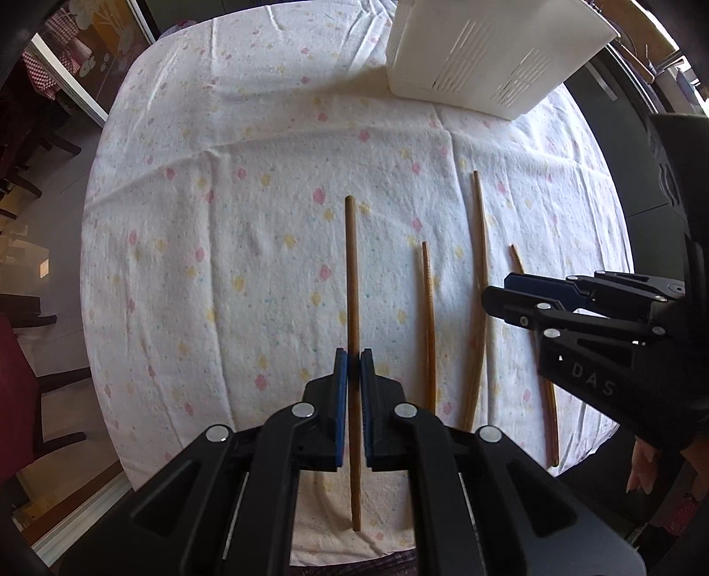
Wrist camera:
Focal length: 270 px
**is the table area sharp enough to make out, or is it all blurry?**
it's reasonably sharp, and the things on the table are easy to make out.

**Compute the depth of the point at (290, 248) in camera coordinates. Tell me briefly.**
The scene depth at the point at (290, 248) is 16.6 centimeters.

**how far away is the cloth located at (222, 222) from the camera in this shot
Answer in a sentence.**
Relative to the camera, the cloth located at (222, 222) sits at a depth of 16.2 centimeters.

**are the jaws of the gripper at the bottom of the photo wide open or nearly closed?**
they're nearly closed, with the tips almost together around a thin stick.

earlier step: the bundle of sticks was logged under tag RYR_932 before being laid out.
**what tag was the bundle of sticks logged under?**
RYR_932

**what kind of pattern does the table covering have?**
it's white with small scattered spots in pink, yellow and other pale colors.

